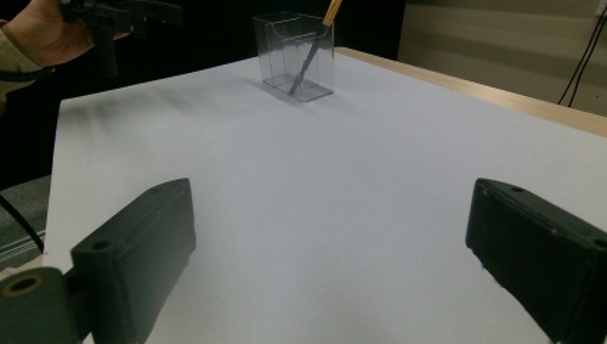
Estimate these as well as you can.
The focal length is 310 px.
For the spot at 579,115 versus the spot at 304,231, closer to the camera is the spot at 304,231.
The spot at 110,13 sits 34.7 cm from the camera.
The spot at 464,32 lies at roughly 130.4 cm from the camera.
